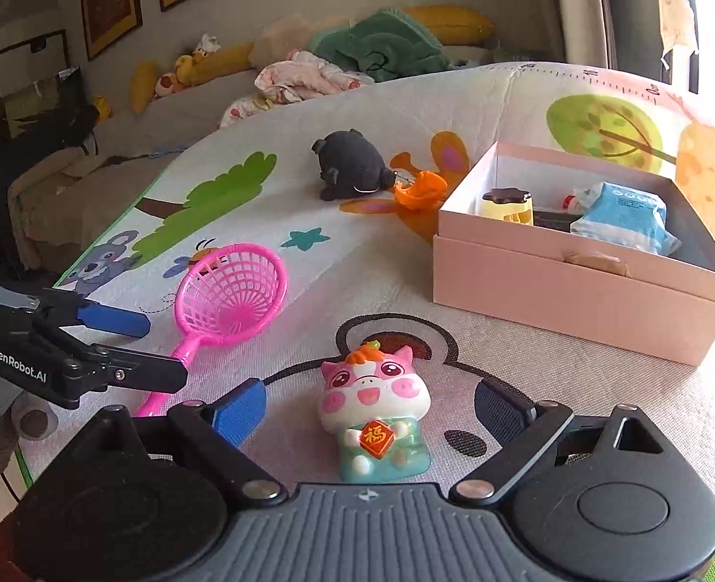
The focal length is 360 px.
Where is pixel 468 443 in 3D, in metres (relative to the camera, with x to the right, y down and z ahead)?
(0.053, 0.073, 0.158)

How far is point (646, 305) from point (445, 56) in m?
0.939

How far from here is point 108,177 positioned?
132.9cm

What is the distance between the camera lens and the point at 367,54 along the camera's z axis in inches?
34.15

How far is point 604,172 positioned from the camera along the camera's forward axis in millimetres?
287

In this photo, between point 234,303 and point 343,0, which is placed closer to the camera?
point 234,303

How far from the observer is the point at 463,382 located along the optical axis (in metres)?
0.189

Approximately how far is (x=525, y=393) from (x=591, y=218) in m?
0.135

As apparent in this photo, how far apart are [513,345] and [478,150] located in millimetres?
292

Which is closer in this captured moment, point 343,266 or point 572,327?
point 572,327

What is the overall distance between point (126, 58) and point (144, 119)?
577 millimetres

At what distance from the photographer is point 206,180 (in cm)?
54.1

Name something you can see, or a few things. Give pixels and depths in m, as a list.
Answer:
- pink pig figurine [375,412]: 0.129 m
- open pink cardboard box [577,294]: 0.183 m

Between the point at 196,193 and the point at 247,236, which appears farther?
the point at 196,193

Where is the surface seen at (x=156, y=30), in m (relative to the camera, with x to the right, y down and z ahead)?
(-1.065, -1.364, 1.320)

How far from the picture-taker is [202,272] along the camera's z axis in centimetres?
24.2

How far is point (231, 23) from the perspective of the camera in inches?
46.67

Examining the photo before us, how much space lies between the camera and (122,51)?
1.462 meters
